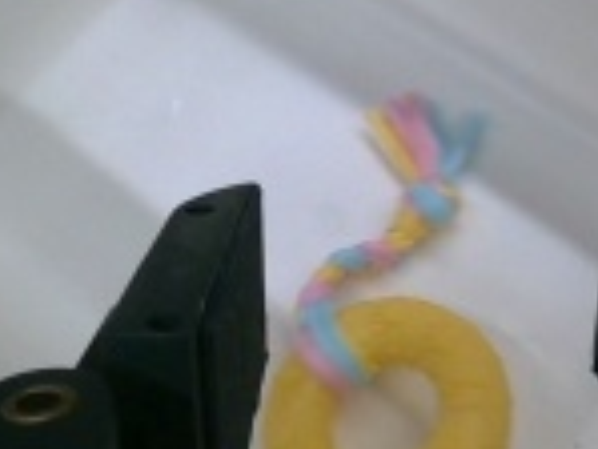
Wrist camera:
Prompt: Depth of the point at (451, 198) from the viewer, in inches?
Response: Around 11.1 in.

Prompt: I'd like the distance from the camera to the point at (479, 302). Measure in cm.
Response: Maybe 26.8 cm.

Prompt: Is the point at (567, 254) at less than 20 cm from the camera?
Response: No

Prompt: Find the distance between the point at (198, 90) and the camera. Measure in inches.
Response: Roughly 12.1 in.

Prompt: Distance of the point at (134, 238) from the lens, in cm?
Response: Depth: 29.0 cm.

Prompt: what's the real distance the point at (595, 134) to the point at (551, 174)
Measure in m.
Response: Approximately 0.019 m.

